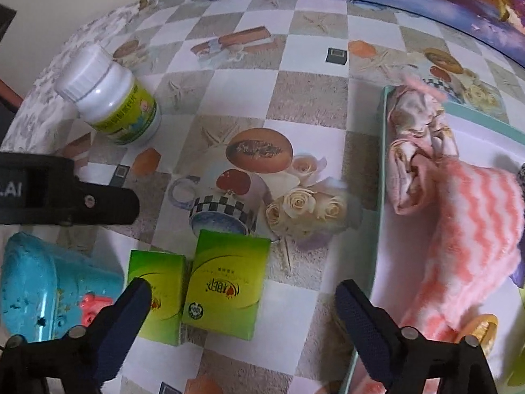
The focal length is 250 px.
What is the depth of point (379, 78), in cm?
18.1
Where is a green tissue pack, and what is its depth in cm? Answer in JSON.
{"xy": [228, 271], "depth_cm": 14.5}
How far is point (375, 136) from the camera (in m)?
0.169
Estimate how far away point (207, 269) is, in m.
0.149
